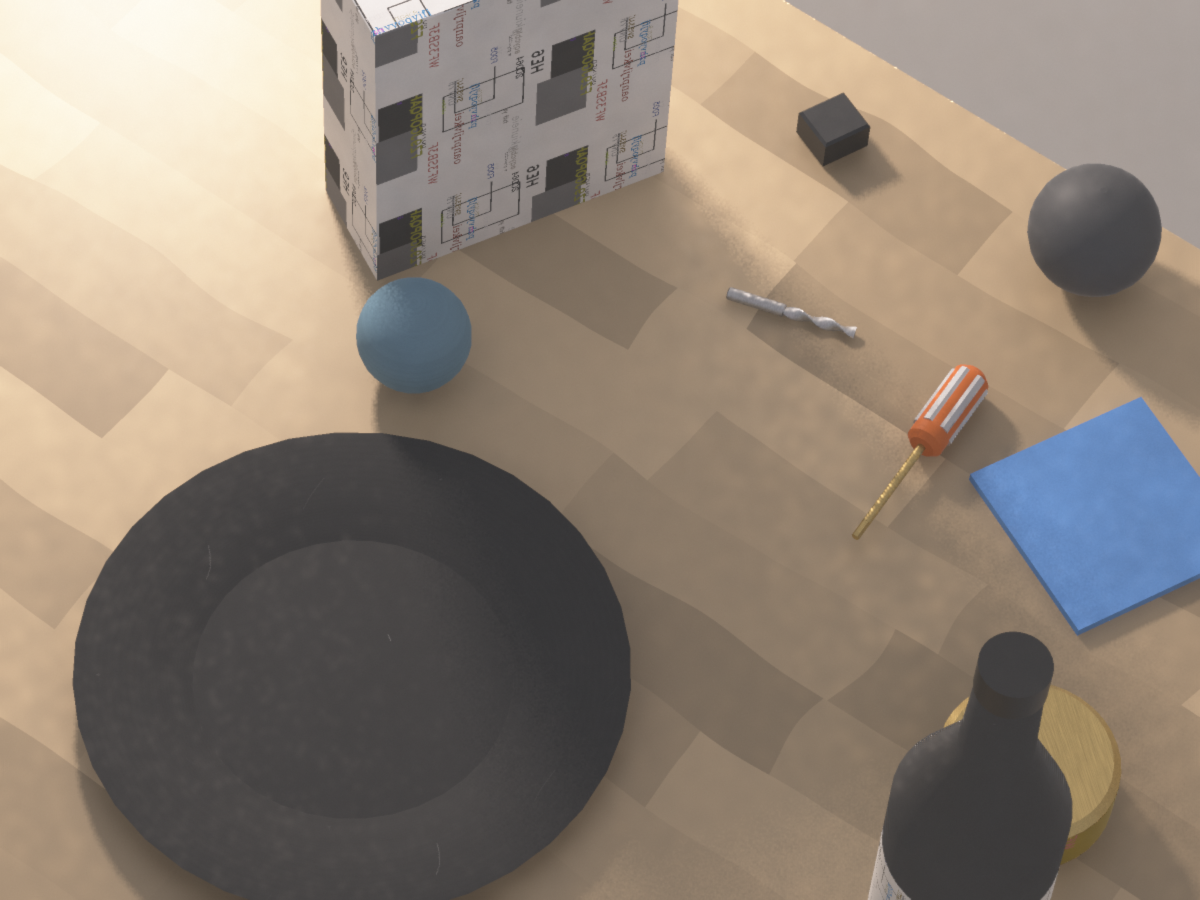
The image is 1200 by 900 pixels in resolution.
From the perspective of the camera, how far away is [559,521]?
6.510 ft

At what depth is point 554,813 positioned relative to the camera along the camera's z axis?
1.899 meters

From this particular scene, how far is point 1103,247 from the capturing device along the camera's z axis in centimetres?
203.6

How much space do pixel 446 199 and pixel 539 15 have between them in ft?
0.421

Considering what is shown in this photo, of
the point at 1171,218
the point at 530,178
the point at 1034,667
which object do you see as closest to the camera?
the point at 1034,667

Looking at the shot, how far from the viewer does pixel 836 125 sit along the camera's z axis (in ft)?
6.939

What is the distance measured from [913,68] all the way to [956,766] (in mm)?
985

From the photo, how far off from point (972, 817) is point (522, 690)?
0.328 metres

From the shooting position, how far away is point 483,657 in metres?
1.954

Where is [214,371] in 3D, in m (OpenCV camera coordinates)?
(-0.190, -0.039, 2.041)

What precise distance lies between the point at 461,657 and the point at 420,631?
24 millimetres

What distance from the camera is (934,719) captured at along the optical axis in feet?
6.397

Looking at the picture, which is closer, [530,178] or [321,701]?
[321,701]

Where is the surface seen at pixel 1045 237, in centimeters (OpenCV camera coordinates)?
(22.1, -10.5, 204.8)

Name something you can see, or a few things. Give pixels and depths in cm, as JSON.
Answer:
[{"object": "block", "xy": [833, 129], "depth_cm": 211.3}]

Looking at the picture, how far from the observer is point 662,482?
2016mm

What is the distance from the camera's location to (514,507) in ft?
6.526

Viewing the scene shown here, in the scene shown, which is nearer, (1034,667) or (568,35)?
(1034,667)
